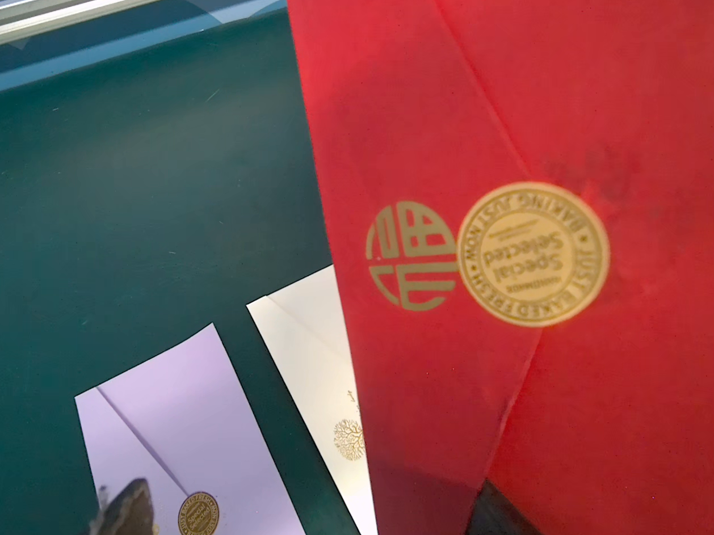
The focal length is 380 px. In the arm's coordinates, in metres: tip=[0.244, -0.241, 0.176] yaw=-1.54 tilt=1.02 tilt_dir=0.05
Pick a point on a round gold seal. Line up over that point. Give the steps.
Round gold seal: at (197, 517)
Going straight down, the gripper lands at: (312, 504)
Offset right in the image ≈ -0.071 m
Offset up in the image ≈ -0.007 m
Image right, in the arm's axes = (cos(yaw), sin(yaw)) = (cos(-1.54), sin(-1.54)) = (0.031, -1.000)
Image up, in the arm's axes = (-sin(yaw), cos(yaw)) = (1.000, 0.031)
Move = offset right × image right + offset up × image up = -0.071 × (0.031, -1.000) + (-0.007) × (1.000, 0.031) = (-0.009, 0.071) m
Target = tip + move = (0.244, -0.241) + (-0.009, 0.071) = (0.235, -0.170) m
Length of the move = √((-0.009)² + 0.071²) = 0.072 m
Lined up to begin with (within 0.02 m)? 0.072 ≥ 0.02, so no
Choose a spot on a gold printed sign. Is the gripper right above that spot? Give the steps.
Gold printed sign: at (410, 235)
Going straight down, the gripper lands at: (312, 504)
Offset right in the image ≈ 0.022 m
Offset up in the image ≈ 0.039 m
Image right, in the arm's axes = (cos(yaw), sin(yaw)) = (cos(-1.54), sin(-1.54)) = (0.031, -1.000)
Image up, in the arm's axes = (-sin(yaw), cos(yaw)) = (1.000, 0.031)
Move = offset right × image right + offset up × image up = 0.022 × (0.031, -1.000) + 0.039 × (1.000, 0.031) = (0.040, -0.021) m
Target = tip + move = (0.244, -0.241) + (0.040, -0.021) = (0.284, -0.262) m
Length of the move = √(0.040² + (-0.021)²) = 0.045 m
Lined up (within 0.02 m)? 0.045 ≥ 0.02, so no
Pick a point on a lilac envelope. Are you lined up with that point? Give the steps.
Lilac envelope: at (171, 429)
Going straight down, the gripper lands at: (312, 504)
Offset right in the image ≈ -0.096 m
Offset up in the image ≈ 0.041 m
Image right, in the arm's axes = (cos(yaw), sin(yaw)) = (cos(-1.54), sin(-1.54)) = (0.031, -1.000)
Image up, in the arm's axes = (-sin(yaw), cos(yaw)) = (1.000, 0.031)
Move = offset right × image right + offset up × image up = -0.096 × (0.031, -1.000) + 0.041 × (1.000, 0.031) = (0.038, 0.097) m
Target = tip + move = (0.244, -0.241) + (0.038, 0.097) = (0.282, -0.144) m
Length of the move = √(0.038² + 0.097²) = 0.104 m
Lined up (within 0.02 m)? 0.104 ≥ 0.02, so no
